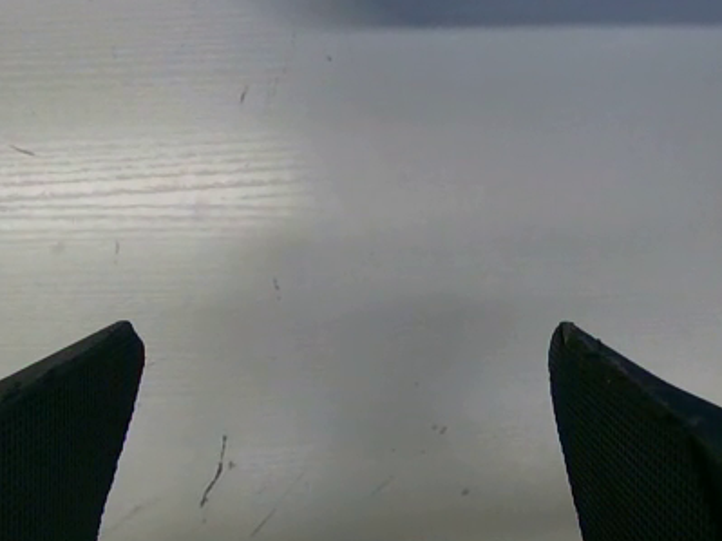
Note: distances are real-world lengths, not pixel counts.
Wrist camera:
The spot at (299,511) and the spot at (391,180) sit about 0.184m from each other.
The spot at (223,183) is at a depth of 0.368m.
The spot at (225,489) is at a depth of 0.377m.
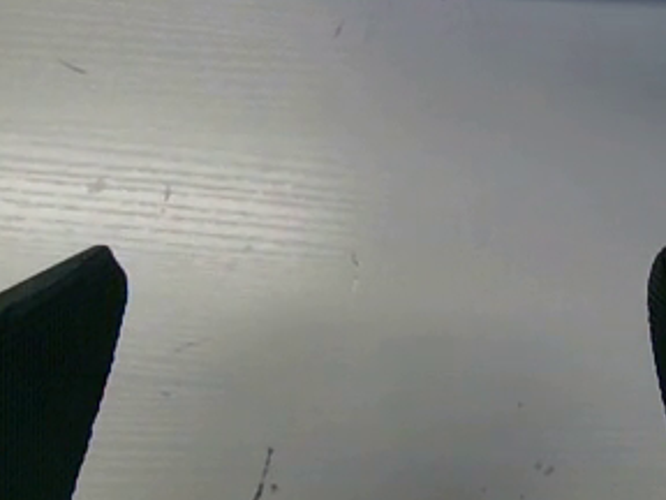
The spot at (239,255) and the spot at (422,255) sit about 0.077m from each other.
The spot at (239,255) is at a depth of 0.384m.
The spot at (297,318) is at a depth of 0.385m.
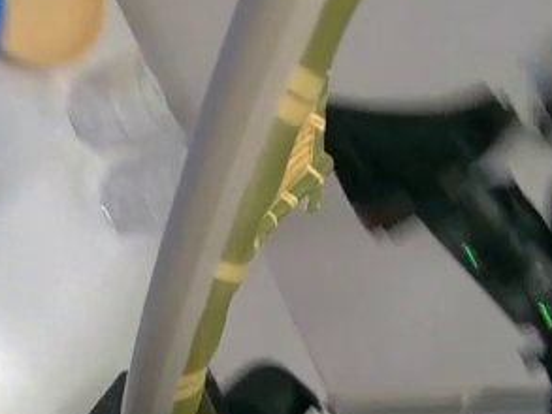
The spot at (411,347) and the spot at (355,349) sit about 0.070m from each other.
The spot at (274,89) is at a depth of 0.071m.
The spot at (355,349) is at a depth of 0.924m.
